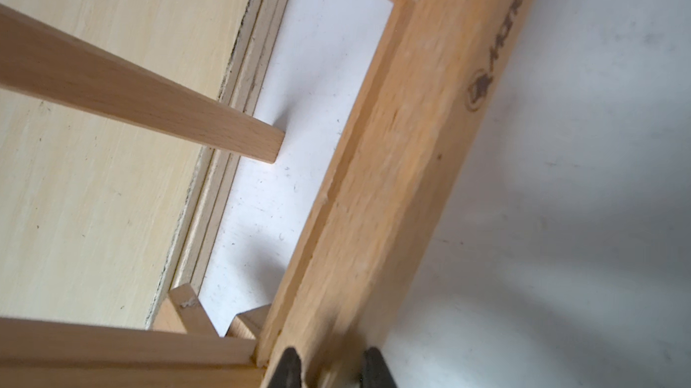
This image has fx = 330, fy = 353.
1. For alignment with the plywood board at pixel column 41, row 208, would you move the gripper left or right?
Left.
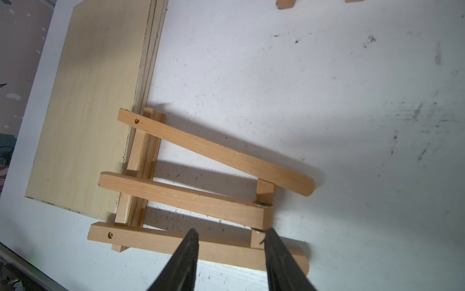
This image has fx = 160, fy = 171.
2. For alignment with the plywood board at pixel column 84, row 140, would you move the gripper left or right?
Left.
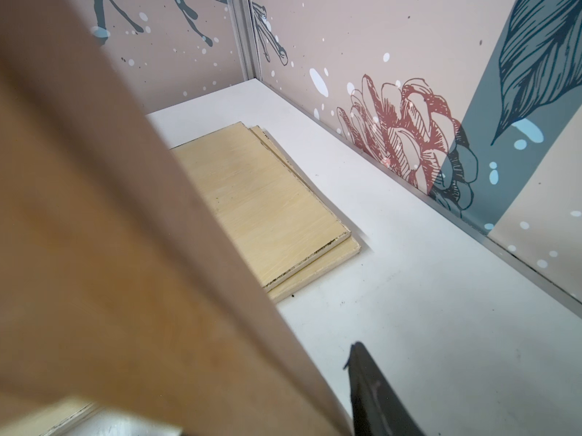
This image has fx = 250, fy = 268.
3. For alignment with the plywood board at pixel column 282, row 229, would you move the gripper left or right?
Left.
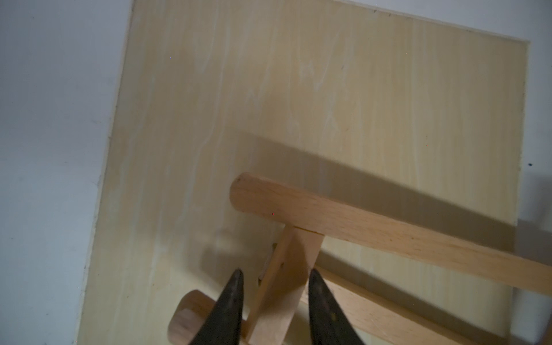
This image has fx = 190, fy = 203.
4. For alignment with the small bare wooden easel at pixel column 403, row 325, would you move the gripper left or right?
Right.
